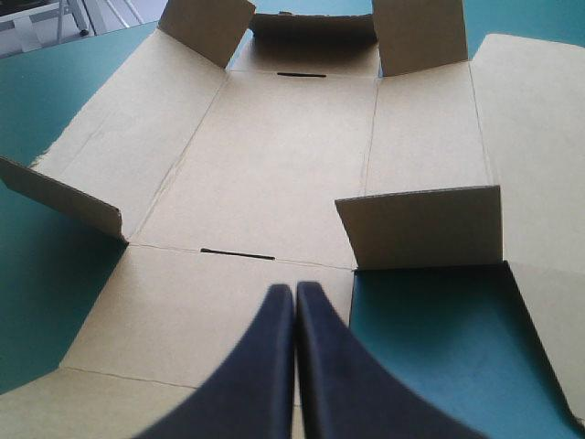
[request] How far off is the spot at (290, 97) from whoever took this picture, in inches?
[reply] 19.8
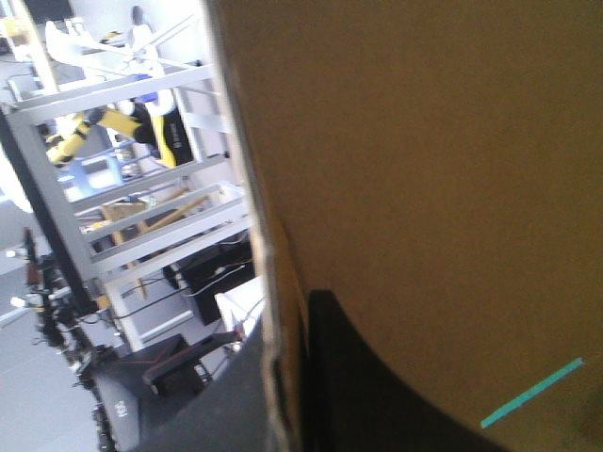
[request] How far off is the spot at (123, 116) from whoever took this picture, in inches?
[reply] 123.8
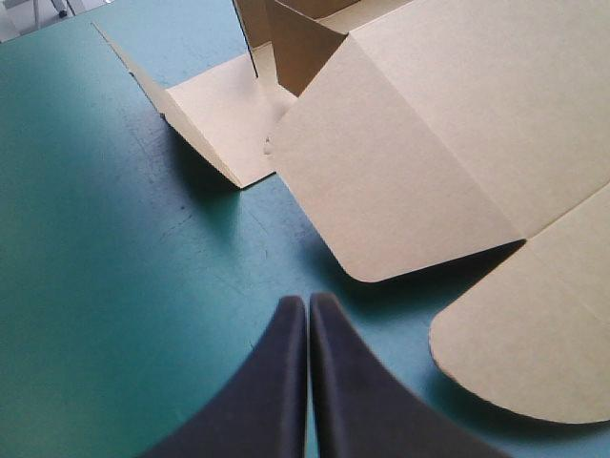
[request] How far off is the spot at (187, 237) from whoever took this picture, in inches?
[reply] 14.0
